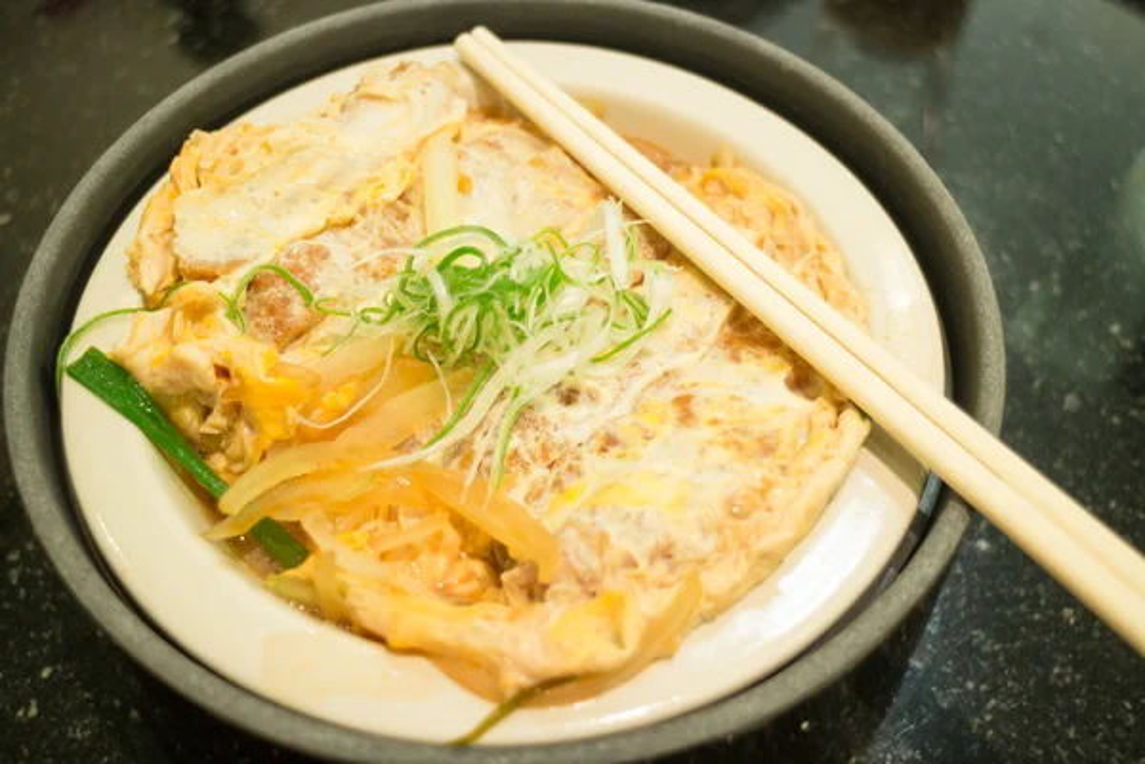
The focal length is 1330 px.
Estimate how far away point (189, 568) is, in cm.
26.2
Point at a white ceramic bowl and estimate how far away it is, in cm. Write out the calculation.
Position in the image: (407, 686)
Endpoints: (147, 610), (926, 304)
Size in pixels = √((926 - 147)² + (610 - 304)²) = 837 px
Physical size ≈ 16.5 cm
Depth = focal length · physical size / size in pixels = 1330 · 16.5 / 837 = 26.2 cm
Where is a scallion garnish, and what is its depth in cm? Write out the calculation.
Position in the image: (172, 442)
Endpoints: (81, 356), (300, 562)
Size in pixels = √((300 - 81)² + (562 - 356)²) = 301 px
Physical size ≈ 6.4 cm
Depth = focal length · physical size / size in pixels = 1330 · 6.4 / 301 = 28.3 cm
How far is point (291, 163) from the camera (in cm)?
31.4
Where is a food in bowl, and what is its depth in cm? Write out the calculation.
Position in the image: (478, 384)
Endpoints: (140, 230), (804, 533)
Size in pixels = √((804 - 140)² + (533 - 230)²) = 730 px
Physical size ≈ 15.4 cm
Depth = focal length · physical size / size in pixels = 1330 · 15.4 / 730 = 28.1 cm
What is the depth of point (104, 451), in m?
0.28
